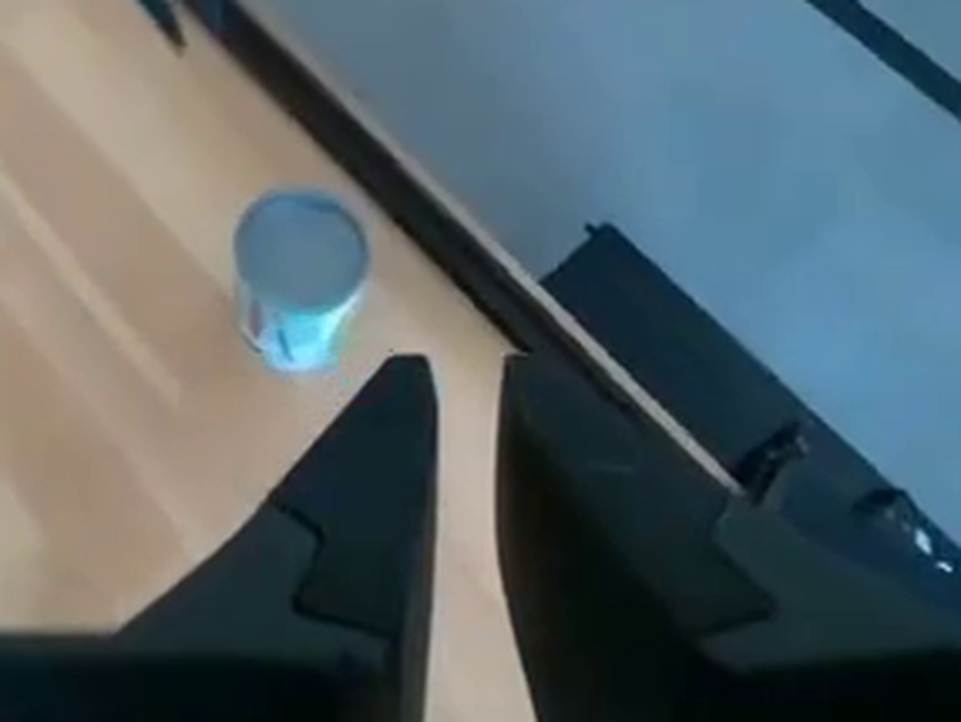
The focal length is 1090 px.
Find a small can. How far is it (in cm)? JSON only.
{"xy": [297, 233], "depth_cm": 51.6}
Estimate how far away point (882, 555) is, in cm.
91.2
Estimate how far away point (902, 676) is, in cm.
4.2
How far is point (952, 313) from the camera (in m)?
1.627
